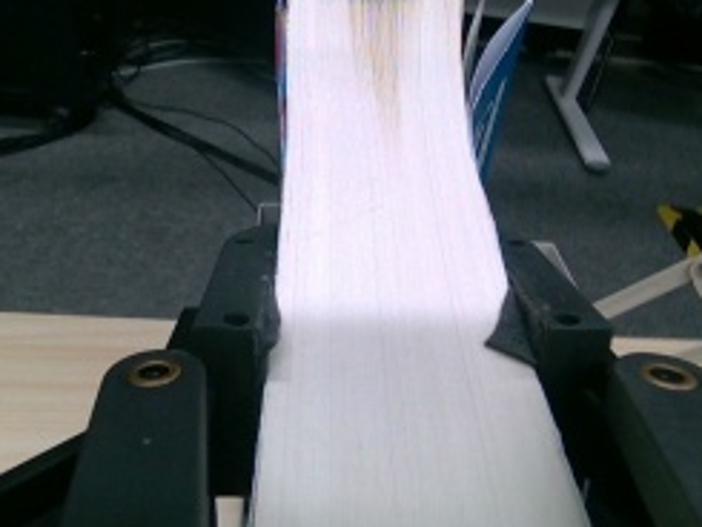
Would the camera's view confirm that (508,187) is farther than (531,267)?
Yes

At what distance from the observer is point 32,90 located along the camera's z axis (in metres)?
1.409

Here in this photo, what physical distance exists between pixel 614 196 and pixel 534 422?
1730mm

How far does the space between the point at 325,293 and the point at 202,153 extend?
150.7 cm

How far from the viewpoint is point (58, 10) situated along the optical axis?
128.8 cm

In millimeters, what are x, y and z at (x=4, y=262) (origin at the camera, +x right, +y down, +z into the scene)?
(-677, -2, 1178)

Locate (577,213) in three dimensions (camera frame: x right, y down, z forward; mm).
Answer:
(563, -126, 1579)

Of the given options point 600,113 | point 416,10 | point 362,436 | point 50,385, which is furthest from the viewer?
point 600,113

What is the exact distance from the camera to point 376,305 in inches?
3.44

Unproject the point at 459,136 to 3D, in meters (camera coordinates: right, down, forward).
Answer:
(0.019, -0.022, 0.109)

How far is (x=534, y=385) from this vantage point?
0.080 meters

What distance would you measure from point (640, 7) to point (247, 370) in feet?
8.177

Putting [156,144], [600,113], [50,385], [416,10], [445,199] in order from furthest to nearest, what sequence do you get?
[600,113]
[156,144]
[50,385]
[416,10]
[445,199]

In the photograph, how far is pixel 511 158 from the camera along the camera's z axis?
1711 millimetres

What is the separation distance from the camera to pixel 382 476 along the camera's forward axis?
72mm

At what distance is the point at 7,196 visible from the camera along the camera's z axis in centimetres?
130.3

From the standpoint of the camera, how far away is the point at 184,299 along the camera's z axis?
1.189m

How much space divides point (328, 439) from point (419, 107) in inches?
2.52

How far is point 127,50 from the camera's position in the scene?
5.846ft

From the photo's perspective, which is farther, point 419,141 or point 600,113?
point 600,113

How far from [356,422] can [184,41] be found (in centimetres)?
200.6

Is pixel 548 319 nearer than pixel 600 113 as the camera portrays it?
Yes
